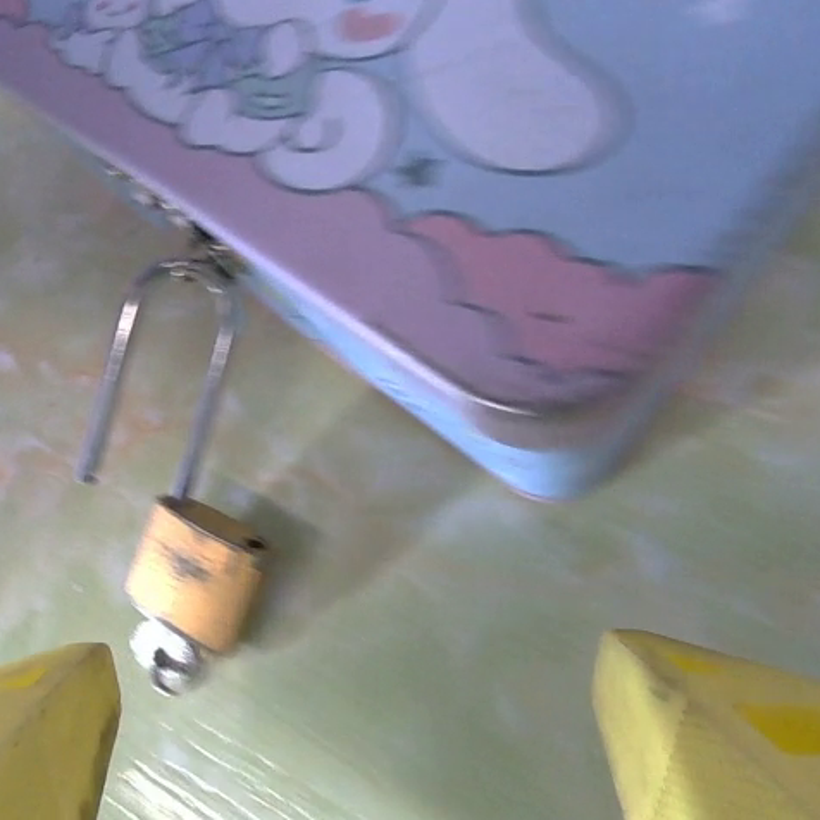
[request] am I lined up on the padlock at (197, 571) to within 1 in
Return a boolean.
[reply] False
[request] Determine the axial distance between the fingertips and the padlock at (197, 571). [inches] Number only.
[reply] 1.9
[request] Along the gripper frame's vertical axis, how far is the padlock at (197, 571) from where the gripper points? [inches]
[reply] down by 0.9
